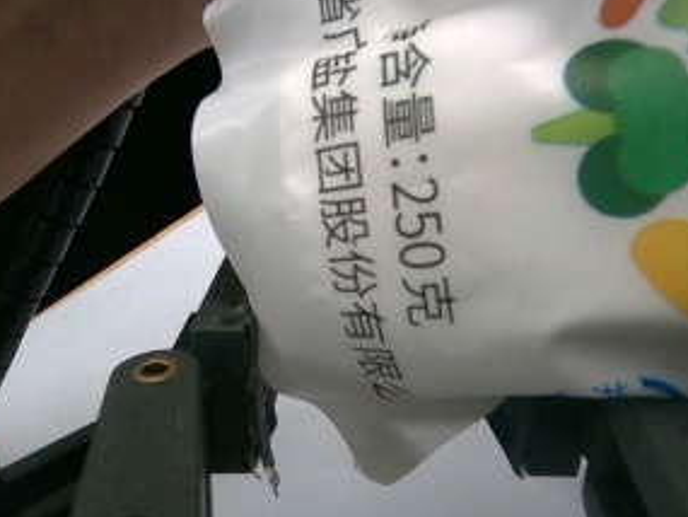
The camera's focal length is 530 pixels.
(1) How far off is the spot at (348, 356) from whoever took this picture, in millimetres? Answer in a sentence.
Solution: Relative to the camera, the spot at (348, 356) sits at a depth of 71mm.
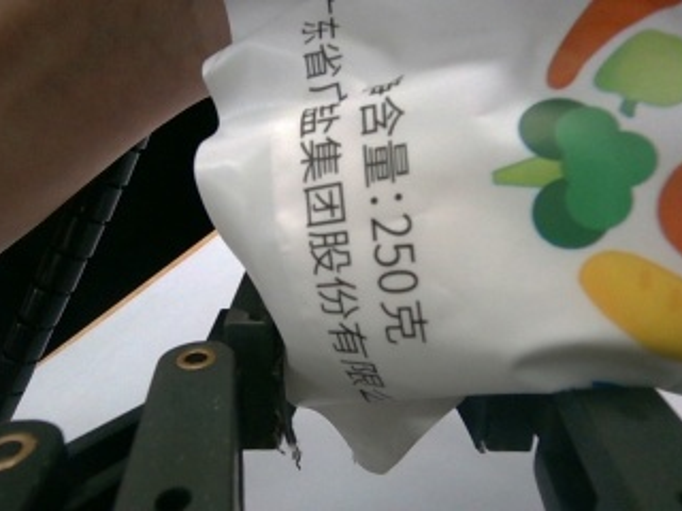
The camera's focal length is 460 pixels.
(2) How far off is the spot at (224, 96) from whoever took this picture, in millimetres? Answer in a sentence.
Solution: Relative to the camera, the spot at (224, 96) sits at a depth of 72mm.
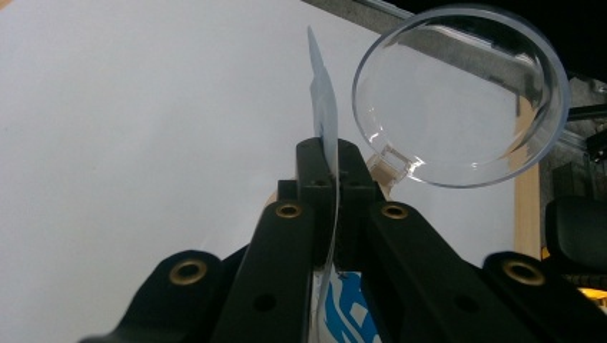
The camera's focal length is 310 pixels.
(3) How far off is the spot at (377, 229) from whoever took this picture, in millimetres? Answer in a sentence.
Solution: Relative to the camera, the spot at (377, 229) sits at a depth of 73mm.
